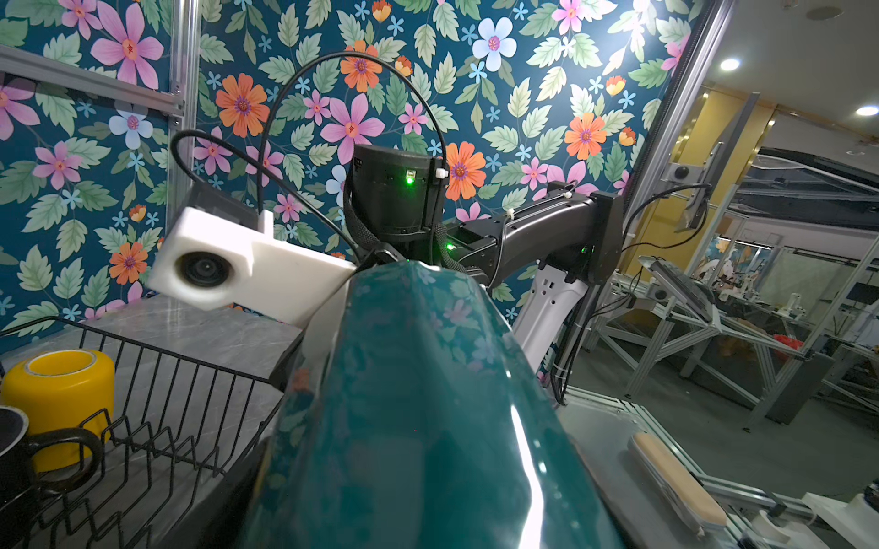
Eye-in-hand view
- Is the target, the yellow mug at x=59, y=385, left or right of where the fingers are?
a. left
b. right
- a
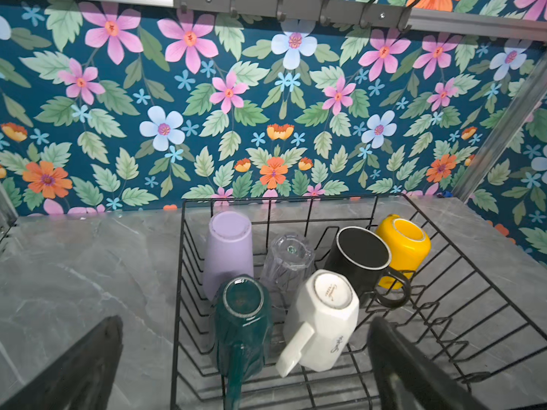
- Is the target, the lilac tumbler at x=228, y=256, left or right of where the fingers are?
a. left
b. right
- a
